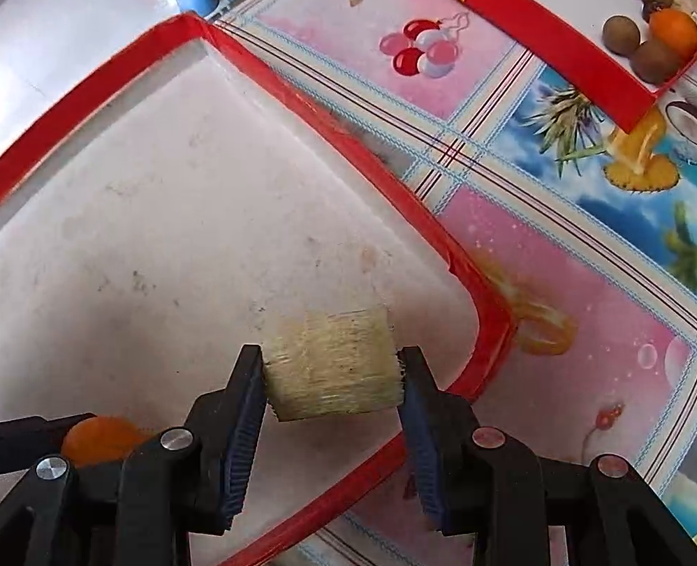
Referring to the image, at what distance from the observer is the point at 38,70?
1405 millimetres

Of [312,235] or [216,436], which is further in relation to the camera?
[312,235]

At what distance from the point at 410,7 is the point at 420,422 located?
21.6 centimetres

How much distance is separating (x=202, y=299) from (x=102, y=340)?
4.9 cm

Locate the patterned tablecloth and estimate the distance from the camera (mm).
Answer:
(665, 222), 153 mm

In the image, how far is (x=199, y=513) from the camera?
6.6 cm

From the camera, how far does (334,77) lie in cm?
19.2

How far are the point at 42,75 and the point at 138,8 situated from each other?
53.6 cm

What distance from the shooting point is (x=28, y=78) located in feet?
4.589

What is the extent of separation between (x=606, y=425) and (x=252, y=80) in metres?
0.200

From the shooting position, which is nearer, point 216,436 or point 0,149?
point 216,436

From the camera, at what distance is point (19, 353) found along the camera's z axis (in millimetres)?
154

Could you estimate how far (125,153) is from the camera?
0.586ft

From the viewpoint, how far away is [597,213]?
0.520 ft

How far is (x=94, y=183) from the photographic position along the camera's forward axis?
0.576ft

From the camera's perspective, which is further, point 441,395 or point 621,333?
point 621,333

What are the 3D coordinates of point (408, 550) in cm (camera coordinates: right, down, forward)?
(2.2, 9.5, 13.0)

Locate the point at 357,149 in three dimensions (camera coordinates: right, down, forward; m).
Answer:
(0.003, -0.045, 0.141)
